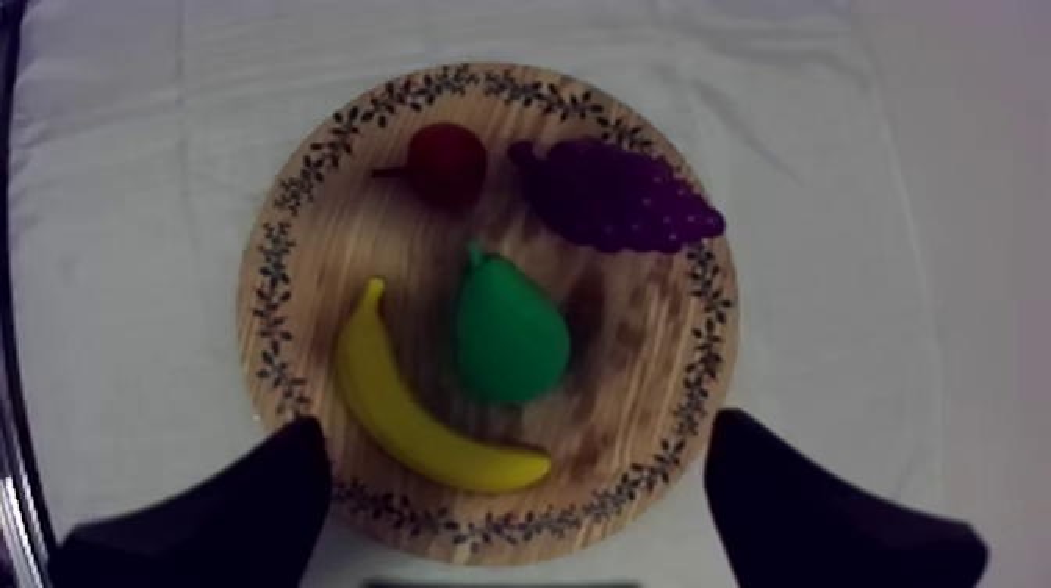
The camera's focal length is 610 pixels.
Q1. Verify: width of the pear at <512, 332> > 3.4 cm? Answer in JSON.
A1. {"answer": true}

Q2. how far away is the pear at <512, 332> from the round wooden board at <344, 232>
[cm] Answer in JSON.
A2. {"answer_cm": 11.7}

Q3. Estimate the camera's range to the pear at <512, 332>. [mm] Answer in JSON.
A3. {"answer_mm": 309}

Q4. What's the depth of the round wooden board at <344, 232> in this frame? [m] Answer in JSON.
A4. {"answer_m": 0.338}

